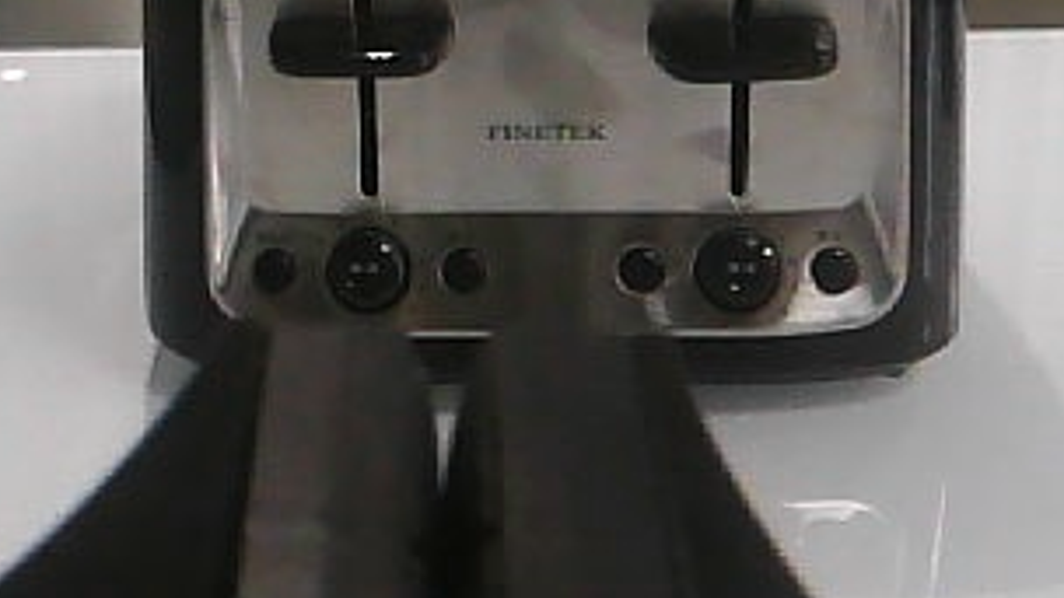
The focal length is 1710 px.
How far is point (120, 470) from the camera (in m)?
0.095
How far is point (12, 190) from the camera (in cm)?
74.3
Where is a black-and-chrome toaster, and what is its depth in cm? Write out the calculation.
Location: (582, 47)
Endpoints: (148, 68), (960, 68)
Size in the image = 960 − 148 = 812 px
Actual size ≈ 24.8 cm
Depth = focal length × actual size ÷ size in the image = 1710 × 24.8 ÷ 812 = 52.2 cm
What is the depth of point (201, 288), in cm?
54.4
